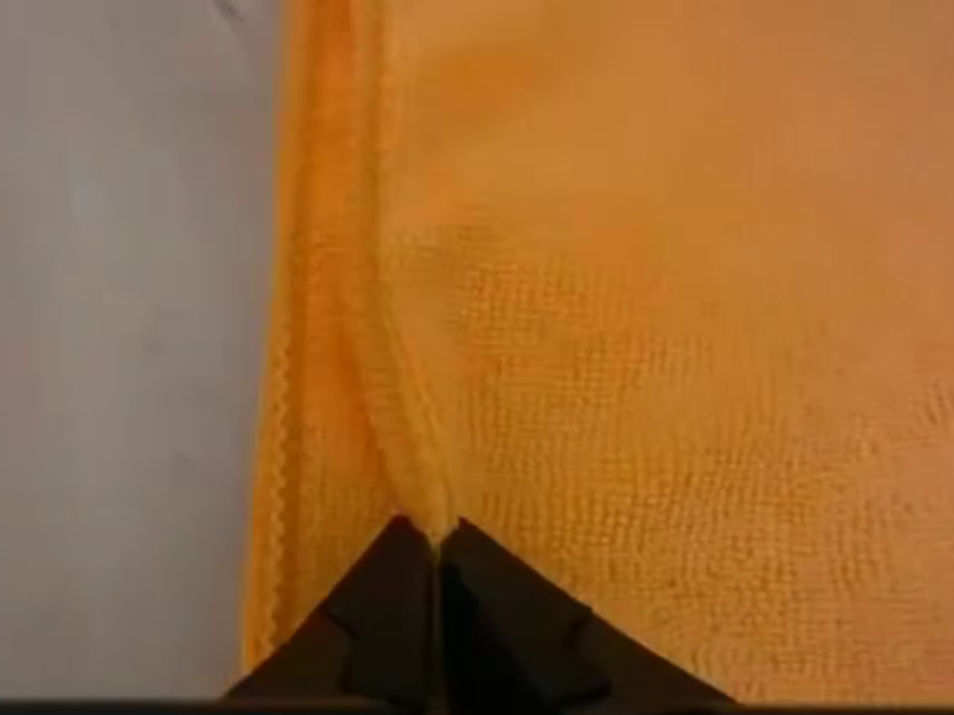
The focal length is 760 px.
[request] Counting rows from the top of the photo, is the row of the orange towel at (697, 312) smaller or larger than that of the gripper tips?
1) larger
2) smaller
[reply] 2
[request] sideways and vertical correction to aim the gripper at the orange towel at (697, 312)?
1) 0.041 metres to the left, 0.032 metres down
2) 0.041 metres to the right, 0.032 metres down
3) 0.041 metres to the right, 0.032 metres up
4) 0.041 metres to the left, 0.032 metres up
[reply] 3
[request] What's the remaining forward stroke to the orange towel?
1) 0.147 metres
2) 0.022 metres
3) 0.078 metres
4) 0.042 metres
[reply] 2
